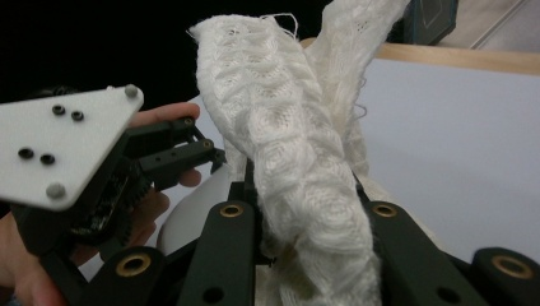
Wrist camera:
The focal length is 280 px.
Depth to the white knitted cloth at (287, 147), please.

Approximately 72 millimetres.

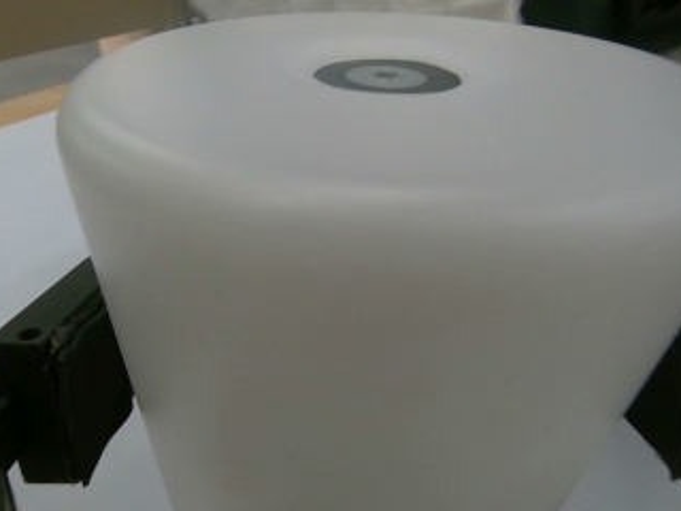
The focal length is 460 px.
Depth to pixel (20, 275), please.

Approximately 213 millimetres.

